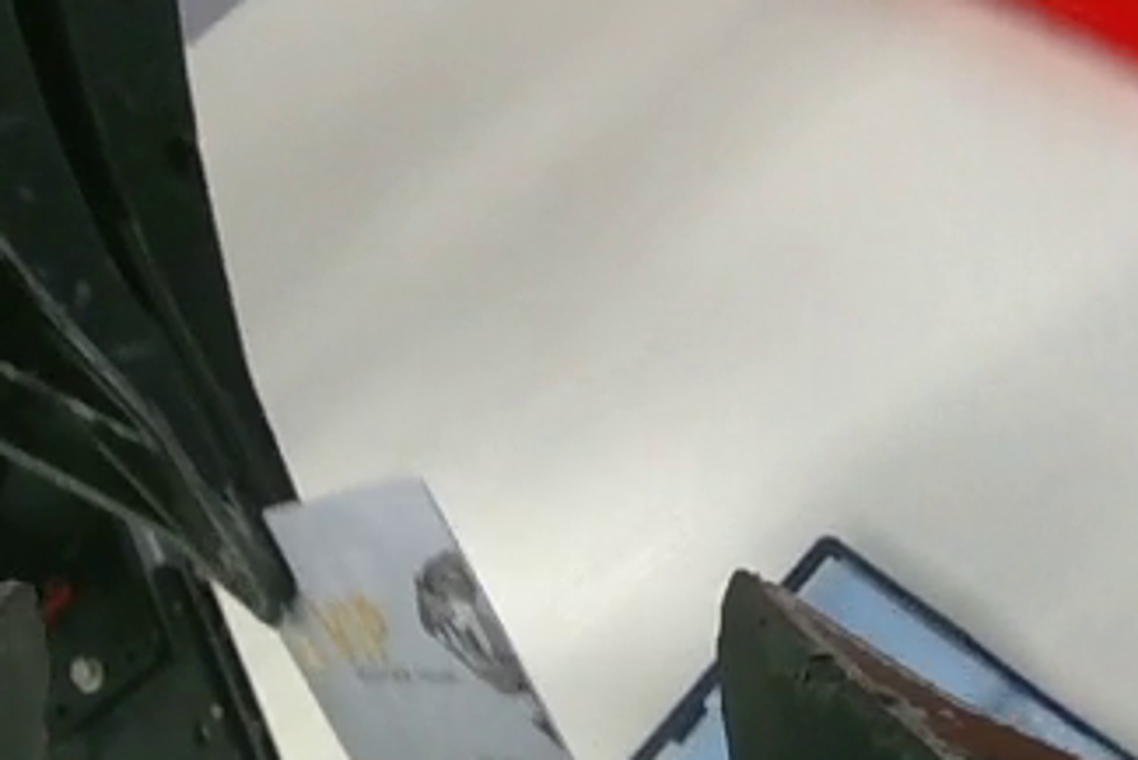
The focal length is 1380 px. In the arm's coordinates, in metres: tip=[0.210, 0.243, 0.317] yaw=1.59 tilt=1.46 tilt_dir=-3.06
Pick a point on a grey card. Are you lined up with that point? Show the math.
Grey card: pixel (400, 642)
Where the gripper would land if lowered straight down: (569, 755)
Gap right in the picture ≈ -0.029 m
Gap up in the picture ≈ 0.025 m
Picture right, in the arm's axes = (cos(yaw), sin(yaw)) = (cos(1.59), sin(1.59)) = (-0.019, 1.000)
Picture up, in the arm's axes = (-sin(yaw), cos(yaw)) = (-1.000, -0.019)
Move = gap right × picture right + gap up × picture up = -0.029 × (-0.019, 1.000) + 0.025 × (-1.000, -0.019) = (-0.024, -0.029) m
Target = tip + move = (0.210, 0.243) + (-0.024, -0.029) = (0.186, 0.214) m
Length of the move = √((-0.024)² + (-0.029)²) = 0.038 m
Lined up (within 0.02 m)? 0.038 ≥ 0.02, so no
